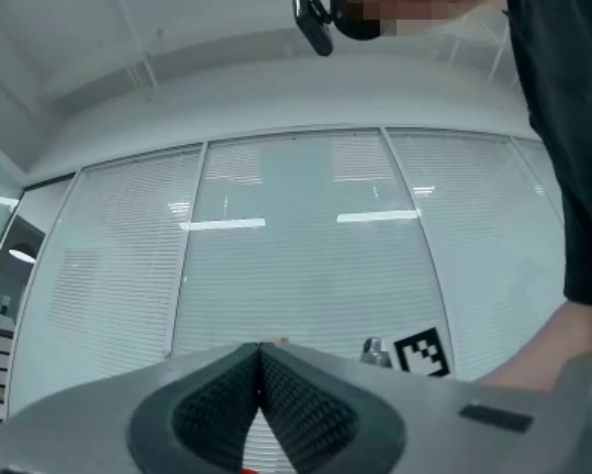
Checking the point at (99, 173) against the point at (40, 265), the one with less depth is the point at (40, 265).
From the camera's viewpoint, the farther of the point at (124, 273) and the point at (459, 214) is the point at (459, 214).
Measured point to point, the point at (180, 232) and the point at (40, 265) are 105.5 cm apart.
